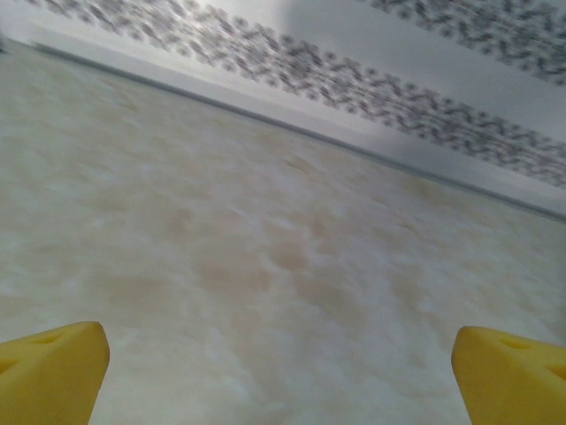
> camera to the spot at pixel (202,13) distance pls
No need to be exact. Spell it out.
Forty-one centimetres.
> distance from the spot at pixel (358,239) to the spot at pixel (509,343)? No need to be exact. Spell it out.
Thirty-two centimetres.
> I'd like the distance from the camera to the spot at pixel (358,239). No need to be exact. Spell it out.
Thirty-nine centimetres.
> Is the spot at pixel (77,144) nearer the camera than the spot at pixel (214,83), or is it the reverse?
The spot at pixel (77,144).
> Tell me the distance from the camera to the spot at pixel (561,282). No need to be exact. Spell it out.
Forty-seven centimetres.
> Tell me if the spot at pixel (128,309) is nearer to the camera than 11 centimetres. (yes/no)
No.
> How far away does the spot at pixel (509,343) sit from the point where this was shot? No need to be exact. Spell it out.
Eight centimetres.
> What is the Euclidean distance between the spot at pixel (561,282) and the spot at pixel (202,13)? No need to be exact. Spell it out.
Fifty-nine centimetres.
